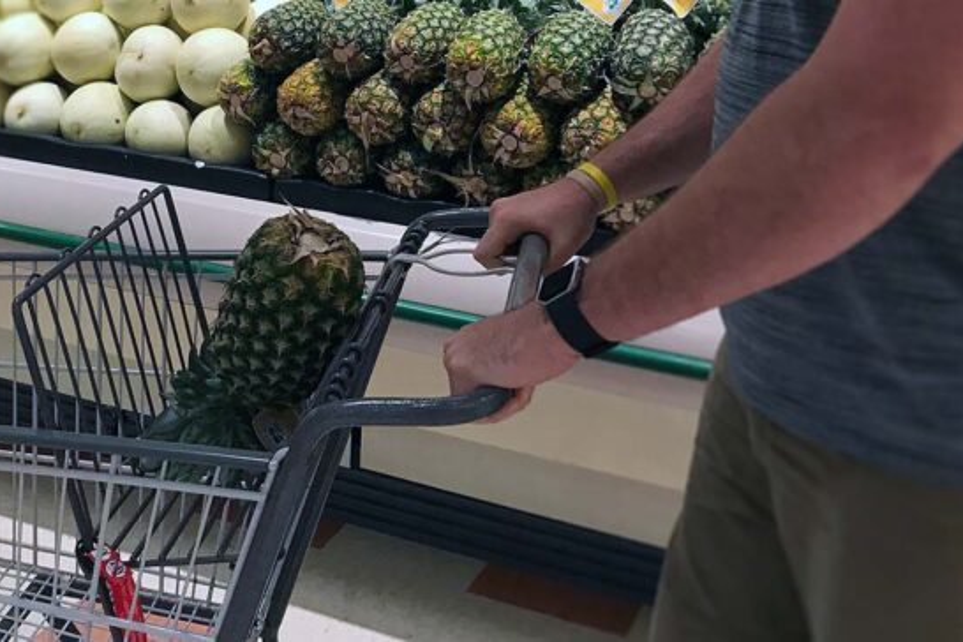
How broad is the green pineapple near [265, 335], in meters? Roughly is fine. 0.10 meters
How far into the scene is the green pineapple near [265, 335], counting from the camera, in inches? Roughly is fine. 61 inches
